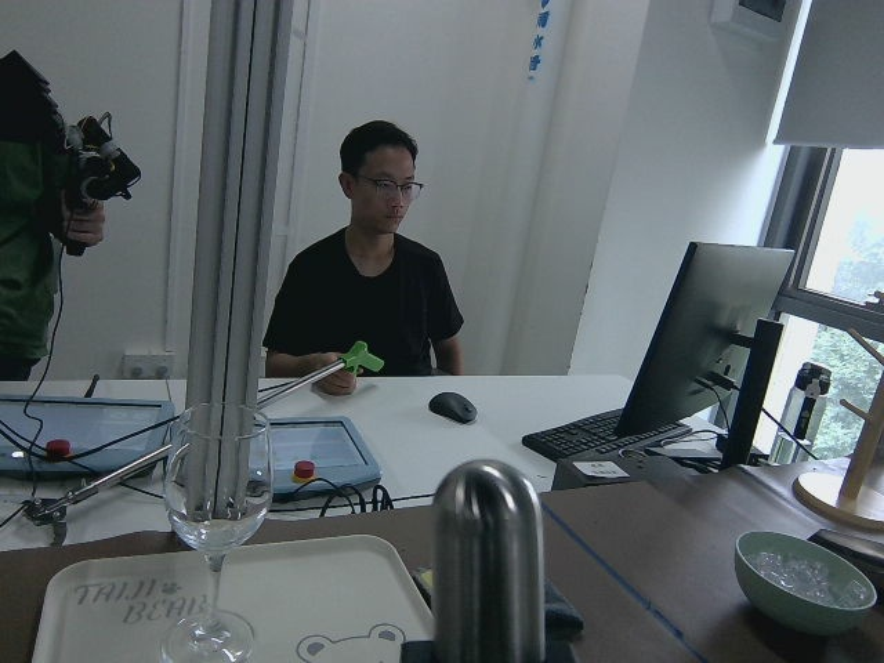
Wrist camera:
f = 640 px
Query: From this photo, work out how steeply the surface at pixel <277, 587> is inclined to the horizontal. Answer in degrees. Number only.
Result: 1
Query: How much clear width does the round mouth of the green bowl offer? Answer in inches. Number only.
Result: 5
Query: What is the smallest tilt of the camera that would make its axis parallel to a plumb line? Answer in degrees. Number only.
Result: 76
